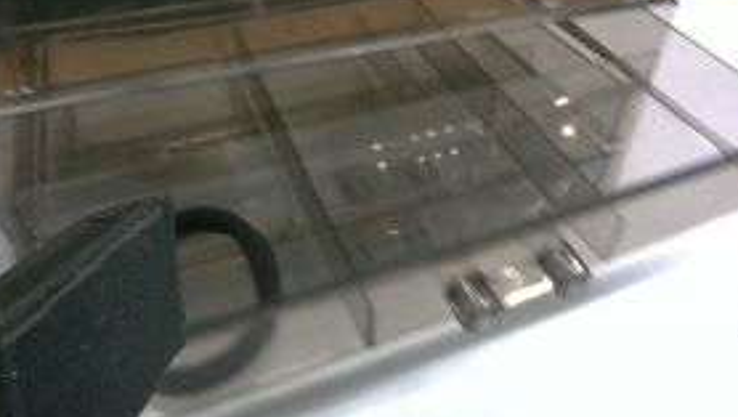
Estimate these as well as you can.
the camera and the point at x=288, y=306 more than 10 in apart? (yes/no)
no
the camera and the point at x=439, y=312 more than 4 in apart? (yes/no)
yes
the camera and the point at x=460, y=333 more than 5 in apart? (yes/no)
yes
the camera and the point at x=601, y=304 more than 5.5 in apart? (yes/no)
yes
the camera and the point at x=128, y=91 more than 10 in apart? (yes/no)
no
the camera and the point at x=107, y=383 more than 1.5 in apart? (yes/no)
yes
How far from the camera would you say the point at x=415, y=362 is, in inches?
I'd estimate 8.6 in.
